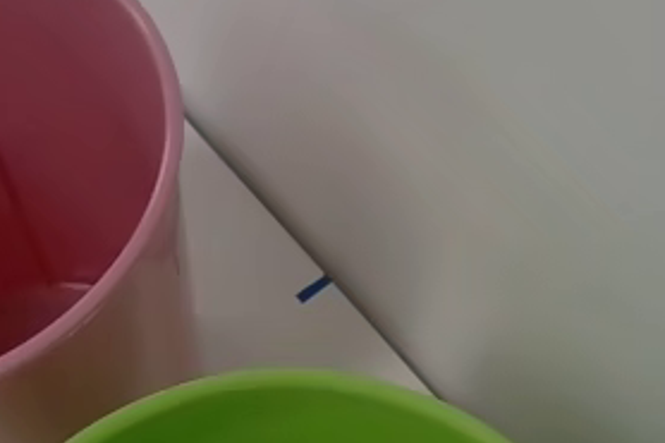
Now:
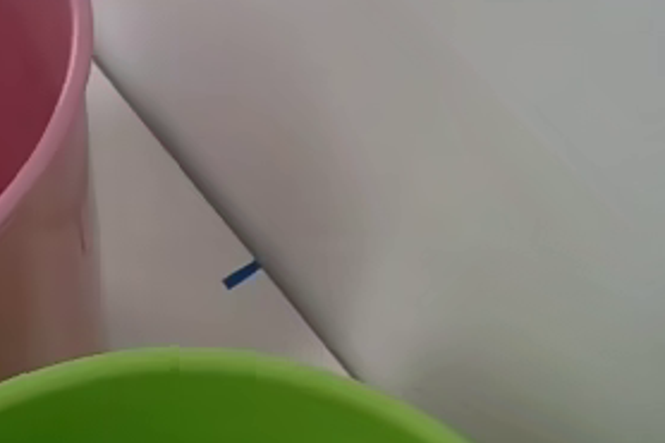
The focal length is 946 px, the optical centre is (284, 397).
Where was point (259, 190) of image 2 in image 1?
[326, 215]
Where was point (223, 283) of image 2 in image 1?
[298, 298]
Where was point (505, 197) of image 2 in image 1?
[537, 219]
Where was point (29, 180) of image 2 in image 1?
[142, 246]
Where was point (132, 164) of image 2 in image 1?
[212, 196]
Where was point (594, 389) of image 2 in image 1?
[626, 381]
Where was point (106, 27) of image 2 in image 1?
[183, 76]
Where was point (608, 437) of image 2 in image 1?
[642, 422]
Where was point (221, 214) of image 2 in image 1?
[293, 236]
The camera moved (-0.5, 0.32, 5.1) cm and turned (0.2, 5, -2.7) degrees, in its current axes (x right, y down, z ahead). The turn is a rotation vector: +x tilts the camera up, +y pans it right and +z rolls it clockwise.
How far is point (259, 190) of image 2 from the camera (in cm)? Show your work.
Match in image 1: (326, 215)
Lens distortion: small
Corrected for the turn = (326, 215) rotated by (-0.2, -5, 2.7) degrees = (252, 219)
Disparity in y = 219 − 190 = 29 px
Pixels from centre = 219 − 397 = -178 px
Depth = (focal length × move down − pixels from centre × move ahead) ÷ disparity = (946 × 0.32 − (-178) × 5.1) ÷ 29 = (302.72 − (-907.8)) ÷ 29 = 1210.52 ÷ 29 = 41.7 cm
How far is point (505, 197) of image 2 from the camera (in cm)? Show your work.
Match in image 1: (537, 219)
Lens distortion: small
Corrected for the turn = (537, 219) rotated by (-0.2, -5, 2.7) degrees = (458, 236)
Disparity in x = 458 − 505 = -47 px
Pixels from centre = 458 − 284 = 174 px
Depth = (focal length × move right − pixels from centre × move ahead) ÷ disparity = (946 × (-0.5) − 174 × 5.1) ÷ (-47) = (-473 − 887.4) ÷ (-47) = -1360.4 ÷ (-47) = 28.9 cm
